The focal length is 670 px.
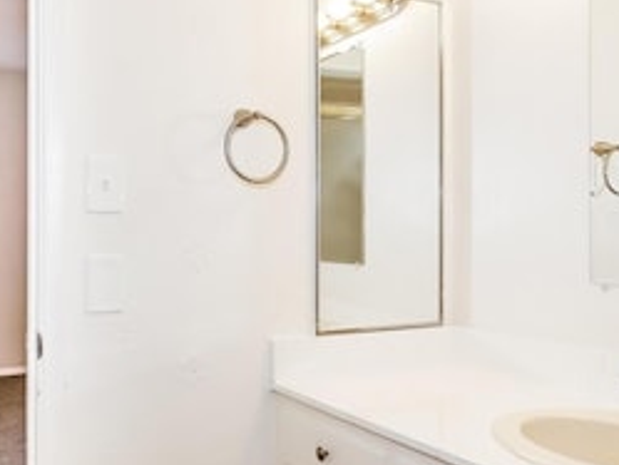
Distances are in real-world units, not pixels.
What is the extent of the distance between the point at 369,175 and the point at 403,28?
43cm

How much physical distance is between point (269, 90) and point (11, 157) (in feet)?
14.5

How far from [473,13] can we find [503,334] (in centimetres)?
89

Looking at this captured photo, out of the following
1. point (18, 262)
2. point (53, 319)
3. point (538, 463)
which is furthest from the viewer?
point (18, 262)

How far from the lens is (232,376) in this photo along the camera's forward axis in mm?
1625

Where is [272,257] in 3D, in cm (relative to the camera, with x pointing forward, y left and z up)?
(168, 10, -6)

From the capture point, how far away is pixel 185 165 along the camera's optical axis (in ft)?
5.13

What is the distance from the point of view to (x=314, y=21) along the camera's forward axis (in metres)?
1.73

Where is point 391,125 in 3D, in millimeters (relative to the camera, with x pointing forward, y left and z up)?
(1879, -222, 293)

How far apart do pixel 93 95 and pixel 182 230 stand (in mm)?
357

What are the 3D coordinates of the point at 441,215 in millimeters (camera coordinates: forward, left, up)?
(1948, -372, 48)

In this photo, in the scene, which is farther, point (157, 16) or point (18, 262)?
point (18, 262)

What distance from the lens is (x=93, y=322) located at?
1455 millimetres

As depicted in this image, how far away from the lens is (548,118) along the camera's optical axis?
5.70ft

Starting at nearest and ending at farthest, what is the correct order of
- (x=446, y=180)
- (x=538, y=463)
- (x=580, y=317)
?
(x=538, y=463), (x=580, y=317), (x=446, y=180)

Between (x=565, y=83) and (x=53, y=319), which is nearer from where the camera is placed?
(x=53, y=319)

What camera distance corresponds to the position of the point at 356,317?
70.3 inches

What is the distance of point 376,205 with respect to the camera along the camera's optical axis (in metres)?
1.85

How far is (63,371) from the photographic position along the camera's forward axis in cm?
142

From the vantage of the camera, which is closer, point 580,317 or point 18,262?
point 580,317

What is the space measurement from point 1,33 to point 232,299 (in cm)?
352

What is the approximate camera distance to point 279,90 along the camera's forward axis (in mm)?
1693

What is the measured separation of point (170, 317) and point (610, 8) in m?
1.25
